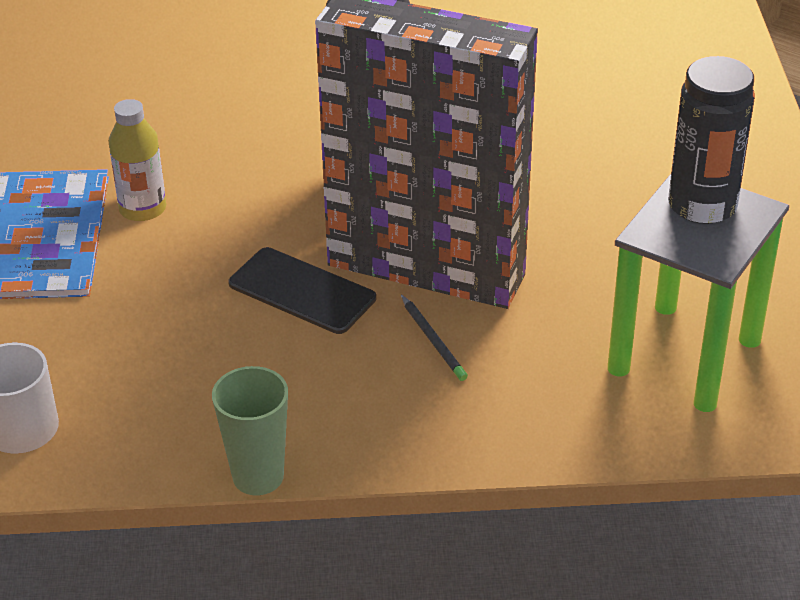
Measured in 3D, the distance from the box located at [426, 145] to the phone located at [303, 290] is 0.22 m.
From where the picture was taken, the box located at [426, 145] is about 1.64 m away.
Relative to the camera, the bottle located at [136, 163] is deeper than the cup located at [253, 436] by 0.31 m.
